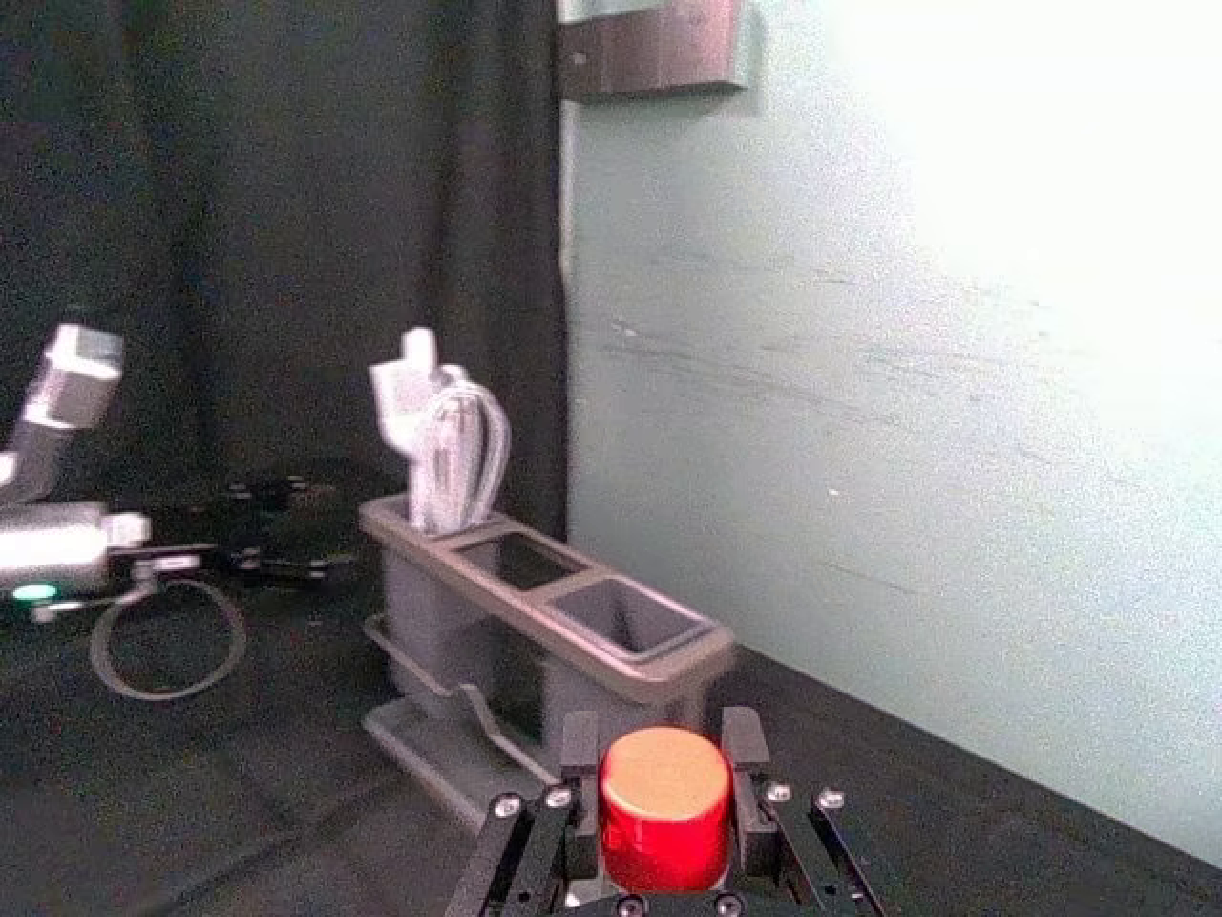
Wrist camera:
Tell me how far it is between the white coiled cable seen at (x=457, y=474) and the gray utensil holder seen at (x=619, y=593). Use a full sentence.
In the real scene, the white coiled cable seen at (x=457, y=474) and the gray utensil holder seen at (x=619, y=593) are separated by 12.4 cm, point to point.

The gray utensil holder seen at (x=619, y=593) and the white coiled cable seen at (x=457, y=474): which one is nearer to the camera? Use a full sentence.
In this photo, of the gray utensil holder seen at (x=619, y=593) and the white coiled cable seen at (x=457, y=474), the one closer to the camera is the gray utensil holder.

